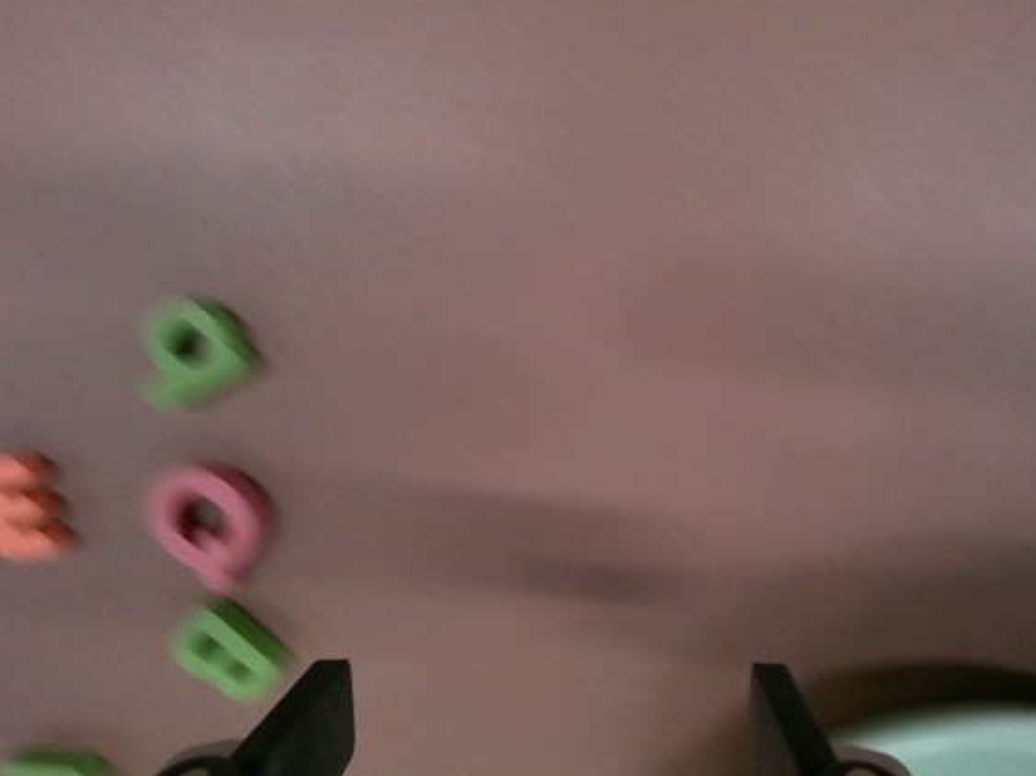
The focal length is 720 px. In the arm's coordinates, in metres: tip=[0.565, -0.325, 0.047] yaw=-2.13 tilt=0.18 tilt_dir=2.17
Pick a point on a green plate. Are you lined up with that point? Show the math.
Green plate: at (1031, 769)
Where the gripper would land: (574, 591)
Gap right in the picture ~ 0.140 m
Gap up in the picture ~ -0.055 m
Picture right, in the arm's axes = (cos(yaw), sin(yaw)) = (cos(-2.13), sin(-2.13)) = (-0.531, -0.848)
Picture up, in the arm's axes = (-sin(yaw), cos(yaw)) = (0.848, -0.531)
Move = gap right * picture right + gap up * picture up = 0.140 * (-0.531, -0.848) + (-0.055) * (0.848, -0.531) = (-0.121, -0.090) m
Target = tip + move = (0.565, -0.325) + (-0.121, -0.090) = (0.444, -0.415) m
Distance to move = sqrt((-0.121)**2 + (-0.090)**2) = 0.151 m
Lined up (within 0.02 m)? 0.151 >= 0.02, so no
